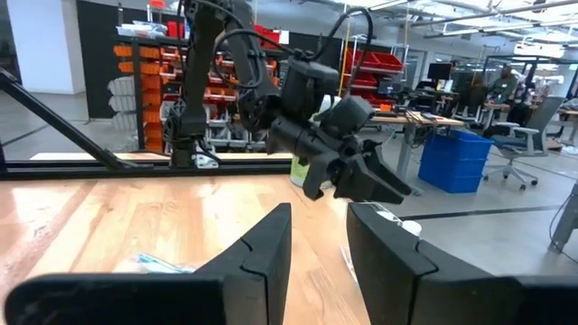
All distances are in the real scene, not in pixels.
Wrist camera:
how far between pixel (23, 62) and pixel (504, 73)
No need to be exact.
7.42 meters
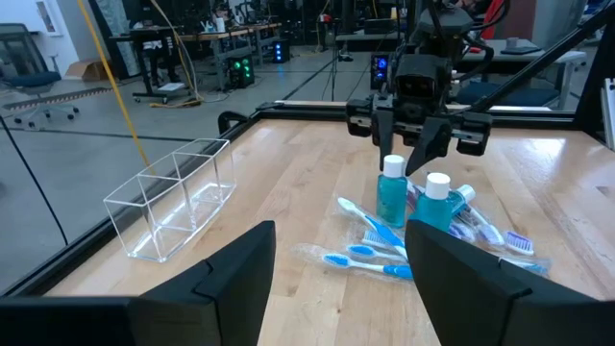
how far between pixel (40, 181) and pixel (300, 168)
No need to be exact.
2.79 meters
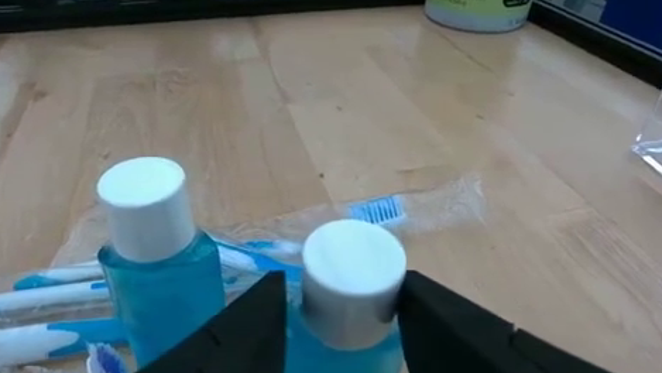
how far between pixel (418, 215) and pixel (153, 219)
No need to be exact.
0.16 meters
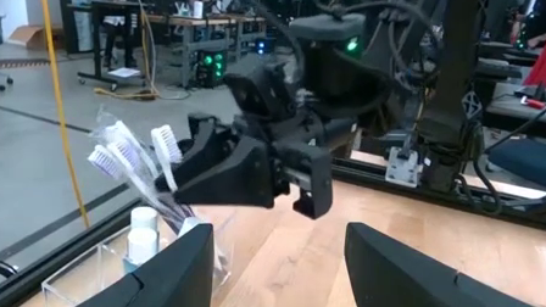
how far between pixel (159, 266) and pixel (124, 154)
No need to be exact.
0.25 meters
